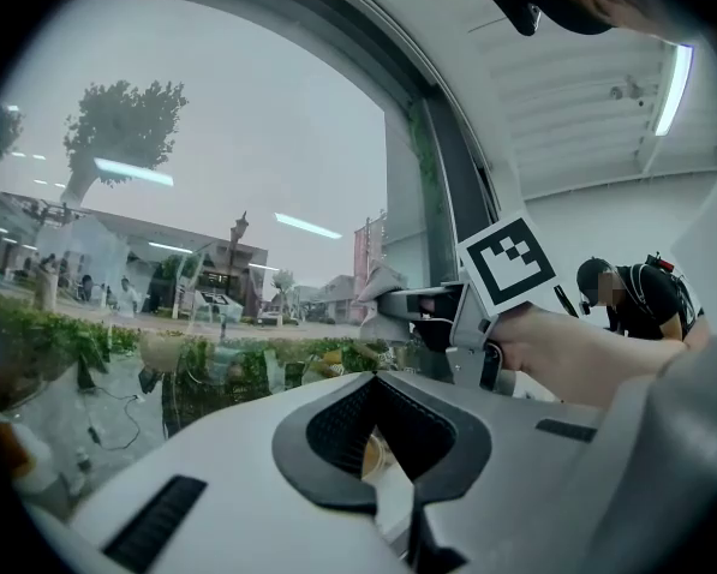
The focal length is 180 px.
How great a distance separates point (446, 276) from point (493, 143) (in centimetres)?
143.8

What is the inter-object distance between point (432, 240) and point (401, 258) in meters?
0.13

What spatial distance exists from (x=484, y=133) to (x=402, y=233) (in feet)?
4.13

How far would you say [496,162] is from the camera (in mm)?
1131

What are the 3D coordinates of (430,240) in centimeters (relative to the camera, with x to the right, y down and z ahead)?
(25.0, -16.2, 59.0)

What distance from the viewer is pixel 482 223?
1.548 feet

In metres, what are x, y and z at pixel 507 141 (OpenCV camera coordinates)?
(1.168, -1.175, 0.930)

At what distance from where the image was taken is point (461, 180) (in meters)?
0.53

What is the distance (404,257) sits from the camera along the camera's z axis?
0.63m

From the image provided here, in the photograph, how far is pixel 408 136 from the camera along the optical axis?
29.02 inches

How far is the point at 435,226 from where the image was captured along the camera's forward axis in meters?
0.58

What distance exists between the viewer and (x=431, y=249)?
0.58 m

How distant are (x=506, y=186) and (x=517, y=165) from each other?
275 millimetres

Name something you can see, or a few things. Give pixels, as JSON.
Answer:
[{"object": "person", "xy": [638, 299]}]

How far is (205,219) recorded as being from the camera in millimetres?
323
